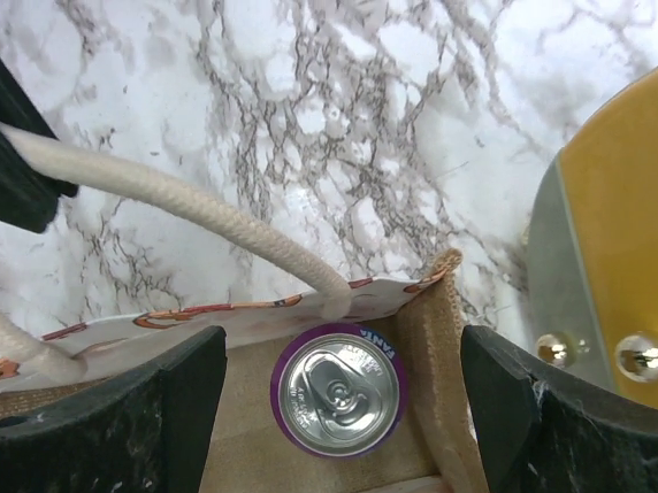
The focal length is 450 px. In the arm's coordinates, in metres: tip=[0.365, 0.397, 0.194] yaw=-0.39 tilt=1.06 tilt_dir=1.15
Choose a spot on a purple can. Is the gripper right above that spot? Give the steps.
Purple can: pixel (337, 382)
Where the gripper would land: (338, 341)
Gap right in the picture ≈ 0.000 m
Gap up in the picture ≈ -0.017 m
Picture right, in the arm's axes = (cos(yaw), sin(yaw)) = (cos(-0.39), sin(-0.39)) = (0.925, -0.380)
Picture up, in the arm's axes = (-sin(yaw), cos(yaw)) = (0.380, 0.925)
Move = gap right × picture right + gap up × picture up = 0.000 × (0.925, -0.380) + (-0.017) × (0.380, 0.925) = (-0.006, -0.016) m
Goal = tip + move = (0.365, 0.397) + (-0.006, -0.016) = (0.359, 0.381) m
Length of the move = √((-0.006)² + (-0.016)²) = 0.017 m
Lined up (within 0.02 m)? 0.017 < 0.02, so yes
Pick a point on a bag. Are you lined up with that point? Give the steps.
Bag: pixel (259, 477)
Where the gripper would land: (338, 341)
Gap right in the picture ≈ -0.050 m
Gap up in the picture ≈ -0.086 m
Picture right, in the arm's axes = (cos(yaw), sin(yaw)) = (cos(-0.39), sin(-0.39)) = (0.925, -0.380)
Picture up, in the arm's axes = (-sin(yaw), cos(yaw)) = (0.380, 0.925)
Move = gap right × picture right + gap up × picture up = -0.050 × (0.925, -0.380) + (-0.086) × (0.380, 0.925) = (-0.079, -0.061) m
Goal = tip + move = (0.365, 0.397) + (-0.079, -0.061) = (0.286, 0.336) m
Length of the move = √((-0.079)² + (-0.061)²) = 0.100 m
Lined up (within 0.02 m)? 0.100 ≥ 0.02, so no
